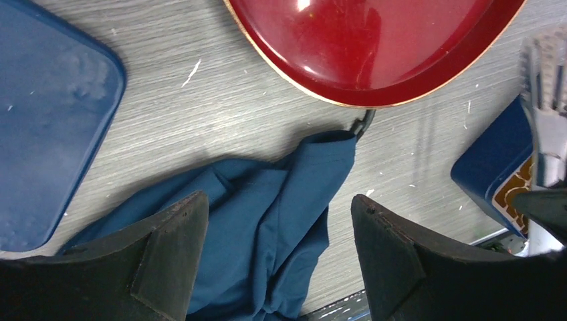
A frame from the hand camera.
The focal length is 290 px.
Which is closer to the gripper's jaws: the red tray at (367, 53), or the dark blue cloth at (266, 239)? dark blue cloth
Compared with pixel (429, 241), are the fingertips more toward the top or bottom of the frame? top
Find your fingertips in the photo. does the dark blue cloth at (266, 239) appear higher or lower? lower
